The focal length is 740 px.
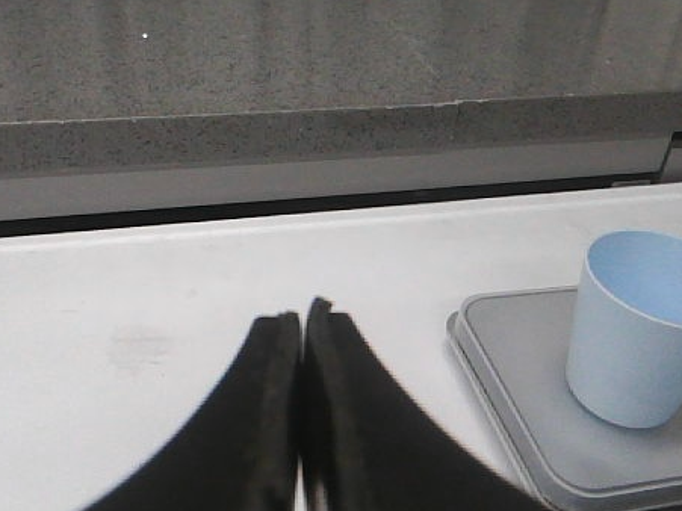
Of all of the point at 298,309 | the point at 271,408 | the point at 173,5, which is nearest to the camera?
the point at 271,408

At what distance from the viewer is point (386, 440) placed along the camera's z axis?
0.274 ft

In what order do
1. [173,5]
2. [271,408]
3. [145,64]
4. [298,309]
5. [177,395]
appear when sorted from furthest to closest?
[173,5]
[145,64]
[298,309]
[177,395]
[271,408]

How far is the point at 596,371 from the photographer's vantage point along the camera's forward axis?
0.40m

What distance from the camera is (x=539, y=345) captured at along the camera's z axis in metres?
0.45

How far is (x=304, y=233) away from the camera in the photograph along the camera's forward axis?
581 mm

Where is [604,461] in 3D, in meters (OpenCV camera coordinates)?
(0.131, 0.102, 0.392)

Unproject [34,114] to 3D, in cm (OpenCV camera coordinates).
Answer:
(-21.4, -9.8, 50.3)

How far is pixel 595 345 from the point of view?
1.281 ft

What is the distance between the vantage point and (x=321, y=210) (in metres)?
0.62

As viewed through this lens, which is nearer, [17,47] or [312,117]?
[312,117]

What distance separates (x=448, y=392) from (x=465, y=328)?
0.04 m

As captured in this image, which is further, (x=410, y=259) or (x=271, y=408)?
(x=410, y=259)

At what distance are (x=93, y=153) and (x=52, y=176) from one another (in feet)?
0.12

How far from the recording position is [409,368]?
47.7 centimetres

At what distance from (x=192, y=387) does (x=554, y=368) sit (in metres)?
0.21

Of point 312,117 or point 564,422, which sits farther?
point 312,117

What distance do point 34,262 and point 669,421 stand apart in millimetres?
417

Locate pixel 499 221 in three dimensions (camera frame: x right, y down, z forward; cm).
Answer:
(13.0, -2.8, 61.9)

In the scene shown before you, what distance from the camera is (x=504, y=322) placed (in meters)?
0.46

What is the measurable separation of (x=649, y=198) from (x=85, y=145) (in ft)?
1.56

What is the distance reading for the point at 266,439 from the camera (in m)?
0.08
